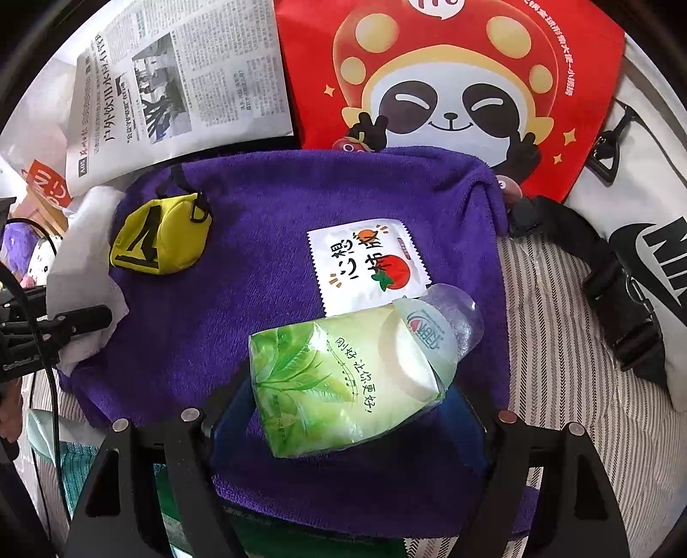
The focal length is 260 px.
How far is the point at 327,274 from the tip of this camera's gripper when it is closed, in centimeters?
5.3

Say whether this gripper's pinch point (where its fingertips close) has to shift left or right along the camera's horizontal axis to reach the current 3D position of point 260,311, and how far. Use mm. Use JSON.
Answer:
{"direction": "left", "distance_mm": 52}

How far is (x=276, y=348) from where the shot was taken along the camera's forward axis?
10.5 centimetres

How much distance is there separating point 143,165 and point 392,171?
9.50 inches

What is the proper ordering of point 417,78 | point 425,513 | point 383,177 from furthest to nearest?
1. point 383,177
2. point 417,78
3. point 425,513

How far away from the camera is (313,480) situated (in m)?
0.095

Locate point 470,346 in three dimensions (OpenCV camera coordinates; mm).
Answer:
(50, 23, 99)

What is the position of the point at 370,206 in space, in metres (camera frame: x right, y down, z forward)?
(0.015, -0.059, 0.177)

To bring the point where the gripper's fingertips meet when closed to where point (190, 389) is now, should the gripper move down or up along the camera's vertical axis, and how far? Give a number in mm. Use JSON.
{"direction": "down", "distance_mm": 20}

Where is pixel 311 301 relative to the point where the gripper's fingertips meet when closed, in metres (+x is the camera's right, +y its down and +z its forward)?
(-0.022, -0.031, 0.018)

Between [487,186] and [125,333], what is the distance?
0.273m

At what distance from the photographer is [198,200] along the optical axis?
0.167m

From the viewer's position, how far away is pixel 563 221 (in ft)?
0.497

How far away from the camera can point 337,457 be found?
0.104m

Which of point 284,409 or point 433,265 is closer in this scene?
point 284,409

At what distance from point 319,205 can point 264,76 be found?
11.0 centimetres

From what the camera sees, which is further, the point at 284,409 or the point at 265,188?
the point at 265,188

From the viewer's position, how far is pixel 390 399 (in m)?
0.092

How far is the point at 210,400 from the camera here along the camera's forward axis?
77mm

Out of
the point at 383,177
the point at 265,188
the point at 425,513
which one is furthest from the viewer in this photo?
the point at 265,188

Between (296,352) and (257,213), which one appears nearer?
(296,352)

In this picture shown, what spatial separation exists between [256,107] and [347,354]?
186 mm

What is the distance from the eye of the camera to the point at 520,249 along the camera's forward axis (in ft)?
0.538

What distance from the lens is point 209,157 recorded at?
0.632 ft

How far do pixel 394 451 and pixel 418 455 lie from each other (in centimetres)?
1.1

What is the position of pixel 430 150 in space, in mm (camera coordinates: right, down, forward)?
(55, -95, 154)

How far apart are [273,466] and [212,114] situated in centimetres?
24.6
